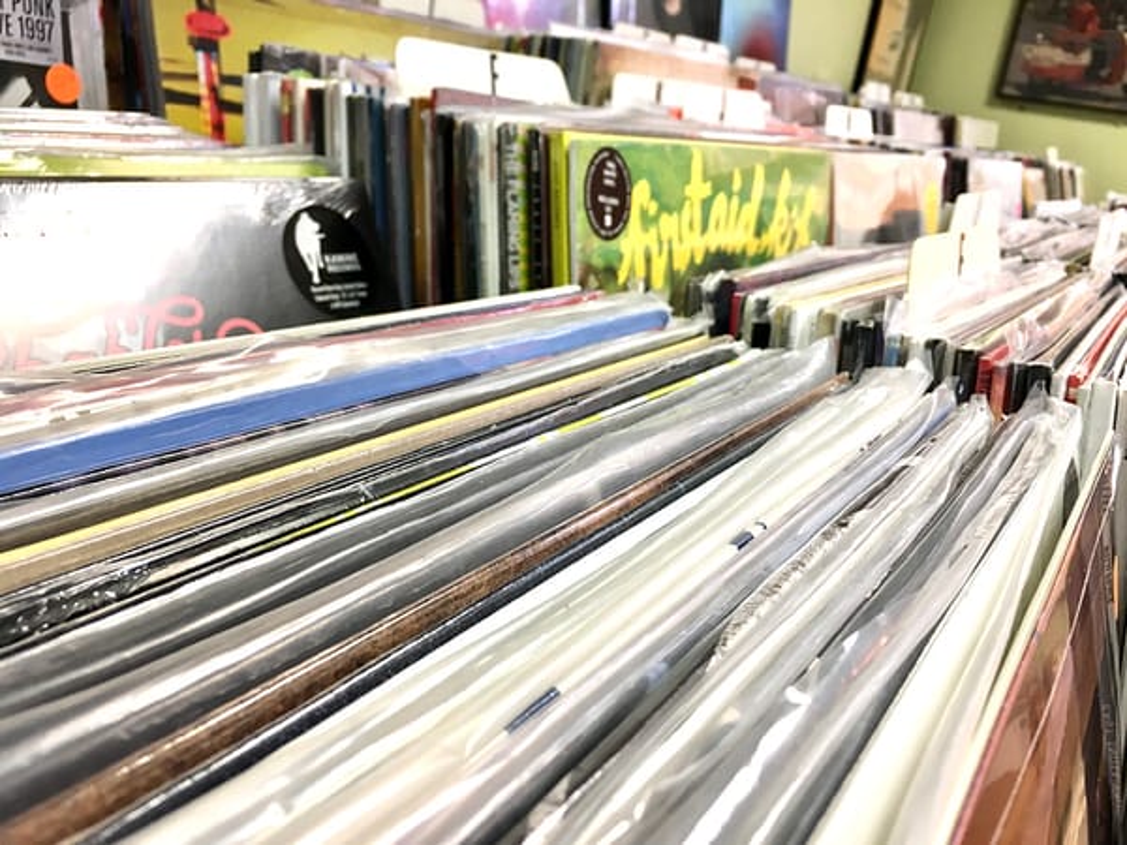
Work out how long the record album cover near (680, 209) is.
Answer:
That's around 0.29 meters.
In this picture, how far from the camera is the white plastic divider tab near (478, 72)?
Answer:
1.32 meters from the camera.
